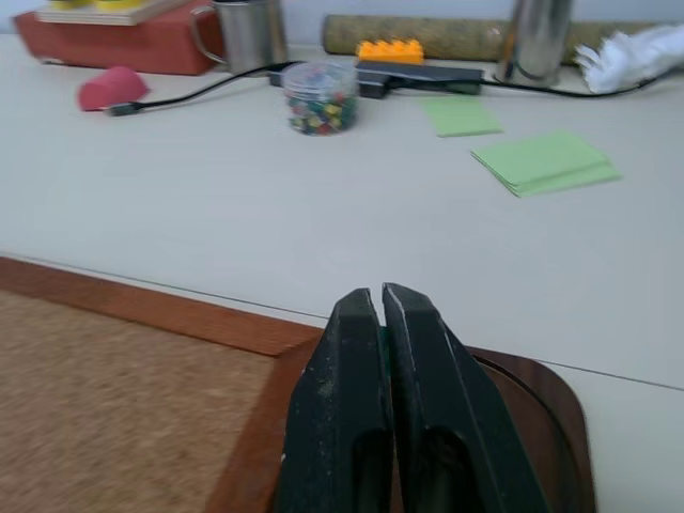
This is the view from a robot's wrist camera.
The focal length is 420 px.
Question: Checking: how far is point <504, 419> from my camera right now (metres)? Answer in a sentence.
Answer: That's 0.062 m.

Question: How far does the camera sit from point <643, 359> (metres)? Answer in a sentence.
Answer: It's roughly 0.170 m from the lens.

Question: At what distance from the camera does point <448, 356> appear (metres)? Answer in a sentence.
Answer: That's 0.070 m.

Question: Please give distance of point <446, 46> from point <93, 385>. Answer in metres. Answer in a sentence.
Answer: I get 0.443 m.

